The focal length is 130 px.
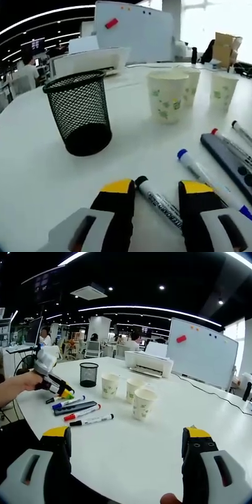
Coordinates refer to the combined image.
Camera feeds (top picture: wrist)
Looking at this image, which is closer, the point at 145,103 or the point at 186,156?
the point at 186,156

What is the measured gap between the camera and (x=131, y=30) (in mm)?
914

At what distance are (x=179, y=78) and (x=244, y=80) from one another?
2.856ft

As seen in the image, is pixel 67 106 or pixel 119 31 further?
pixel 119 31

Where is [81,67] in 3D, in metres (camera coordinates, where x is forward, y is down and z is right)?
(0.616, -0.304, -0.256)

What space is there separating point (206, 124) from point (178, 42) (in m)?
2.279

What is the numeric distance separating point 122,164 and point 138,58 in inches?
45.96

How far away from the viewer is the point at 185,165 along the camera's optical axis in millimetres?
136

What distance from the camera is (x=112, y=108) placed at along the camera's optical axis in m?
0.295

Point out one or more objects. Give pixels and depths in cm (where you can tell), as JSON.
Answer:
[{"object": "dark flat laser pointer", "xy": [237, 173], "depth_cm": 9.4}, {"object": "blue marker", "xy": [215, 185], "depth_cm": 9.6}, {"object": "black-capped whiteboard marker", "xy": [158, 202], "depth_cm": 9.6}, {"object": "red marker", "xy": [246, 158], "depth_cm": 10.8}, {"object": "black mesh pen holder", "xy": [79, 113]}, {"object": "white table", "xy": [26, 170]}]

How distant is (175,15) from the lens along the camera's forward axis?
1.961 metres

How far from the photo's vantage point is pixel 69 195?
12.0 cm

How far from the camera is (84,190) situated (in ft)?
0.413

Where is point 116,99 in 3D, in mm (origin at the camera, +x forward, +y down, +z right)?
(339, -70, -26)

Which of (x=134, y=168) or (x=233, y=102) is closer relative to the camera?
(x=134, y=168)

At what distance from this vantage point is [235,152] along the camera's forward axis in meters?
0.124

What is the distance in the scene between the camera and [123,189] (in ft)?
0.306

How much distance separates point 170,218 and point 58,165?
15.3cm
